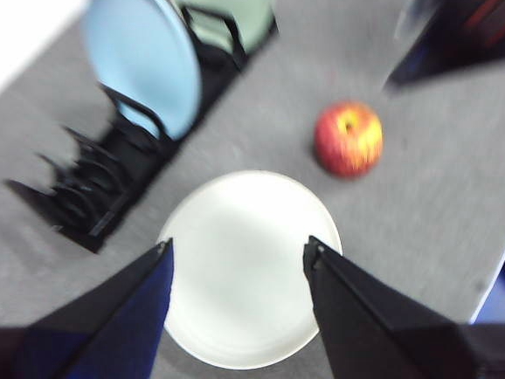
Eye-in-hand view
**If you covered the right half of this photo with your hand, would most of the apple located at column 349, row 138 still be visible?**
no

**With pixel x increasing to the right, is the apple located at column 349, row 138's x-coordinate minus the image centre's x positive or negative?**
positive

